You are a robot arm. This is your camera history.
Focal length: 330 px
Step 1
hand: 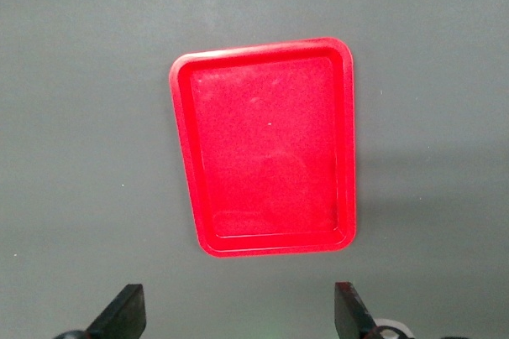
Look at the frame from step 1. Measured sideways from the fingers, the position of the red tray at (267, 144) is 0.020 metres right.
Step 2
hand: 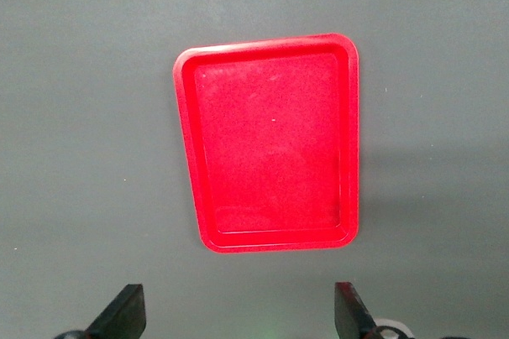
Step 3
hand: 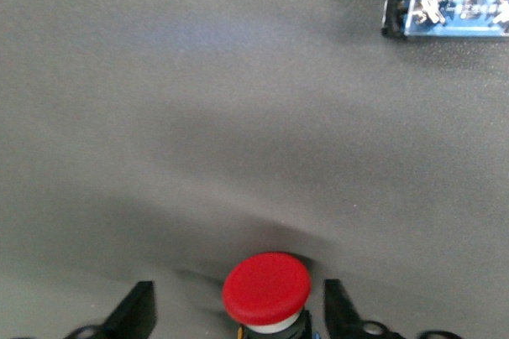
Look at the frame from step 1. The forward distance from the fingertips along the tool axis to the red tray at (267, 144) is 0.366 metres.
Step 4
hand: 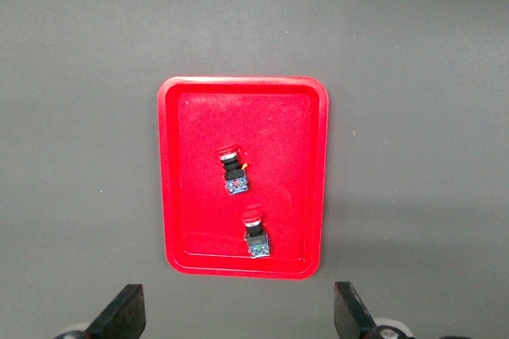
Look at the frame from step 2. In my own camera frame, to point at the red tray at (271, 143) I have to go up.
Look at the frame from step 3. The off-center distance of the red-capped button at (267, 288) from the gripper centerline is 0.013 metres right.
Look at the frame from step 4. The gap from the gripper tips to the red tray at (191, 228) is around 0.431 metres.
